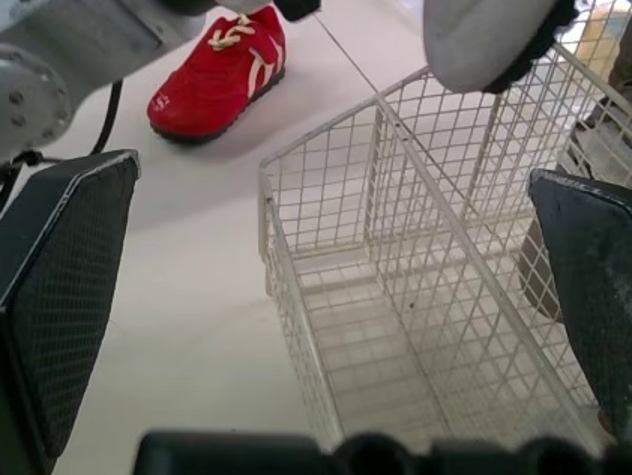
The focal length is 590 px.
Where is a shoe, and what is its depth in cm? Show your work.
Location: (234, 65)
Endpoints: (194, 50), (248, 104)
Apparent span = √((248 − 194)² + (104 − 50)²) = 76 px
Actual span ≈ 6.6 cm
Depth = focal length × actual span ÷ apparent span = 590 × 6.6 ÷ 76 = 51.2 cm
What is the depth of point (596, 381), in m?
0.08
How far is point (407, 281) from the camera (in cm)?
36.7
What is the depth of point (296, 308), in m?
0.25
